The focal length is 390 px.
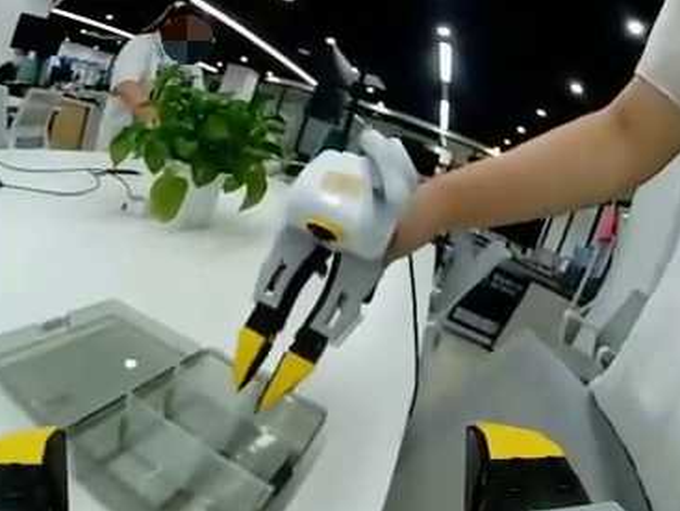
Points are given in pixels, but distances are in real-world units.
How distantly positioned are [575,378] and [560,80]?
4.681 meters

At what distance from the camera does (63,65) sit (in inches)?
146.42

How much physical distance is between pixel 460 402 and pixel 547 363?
10.1 centimetres

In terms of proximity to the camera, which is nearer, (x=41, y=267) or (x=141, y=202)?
(x=41, y=267)

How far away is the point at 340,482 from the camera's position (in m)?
0.282

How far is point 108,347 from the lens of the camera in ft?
0.921

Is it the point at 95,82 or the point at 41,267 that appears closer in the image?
the point at 41,267

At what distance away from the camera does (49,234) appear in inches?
18.14

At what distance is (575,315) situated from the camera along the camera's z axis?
211.9cm

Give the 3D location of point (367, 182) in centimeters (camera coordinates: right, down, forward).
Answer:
(1.8, -4.5, 23.7)

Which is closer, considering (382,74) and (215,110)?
(215,110)

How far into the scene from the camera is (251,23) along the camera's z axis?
4.574 meters

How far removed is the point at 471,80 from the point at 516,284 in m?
3.062

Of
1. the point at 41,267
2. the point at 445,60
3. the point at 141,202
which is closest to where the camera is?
the point at 41,267

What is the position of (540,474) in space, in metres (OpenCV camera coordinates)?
(0.054, 0.054, 0.079)

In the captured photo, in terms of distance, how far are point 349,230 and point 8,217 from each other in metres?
0.559

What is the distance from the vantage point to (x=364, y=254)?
0.866ft

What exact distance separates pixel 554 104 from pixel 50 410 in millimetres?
5529

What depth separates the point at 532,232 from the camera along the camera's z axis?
3273 mm

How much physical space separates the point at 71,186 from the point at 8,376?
2.227 ft

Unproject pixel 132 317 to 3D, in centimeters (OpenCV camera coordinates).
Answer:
(-19.5, 6.0, 33.0)

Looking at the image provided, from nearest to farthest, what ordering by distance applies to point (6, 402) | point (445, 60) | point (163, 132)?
point (6, 402), point (163, 132), point (445, 60)

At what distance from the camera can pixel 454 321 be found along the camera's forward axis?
10.155 ft
